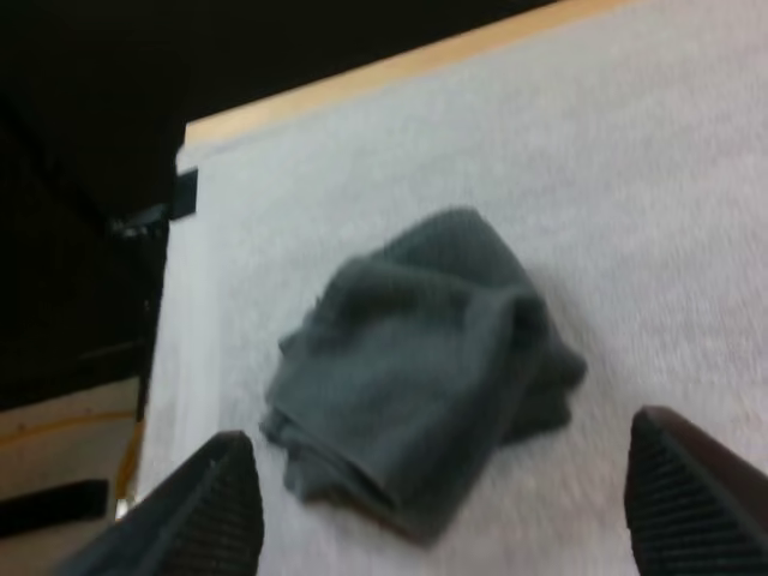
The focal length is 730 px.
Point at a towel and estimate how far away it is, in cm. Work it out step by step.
Position in the image: (420, 361)
Endpoints: (289, 491), (528, 278)
Size in the image = sqrt((528 - 289)^2 + (491 - 278)^2) = 320 px
Real size: about 18.7 cm
Depth = focal length * real size / size in the image = 730 * 18.7 / 320 = 42.7 cm
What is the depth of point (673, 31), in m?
0.602
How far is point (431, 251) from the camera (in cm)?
45.2
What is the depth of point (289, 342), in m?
0.469
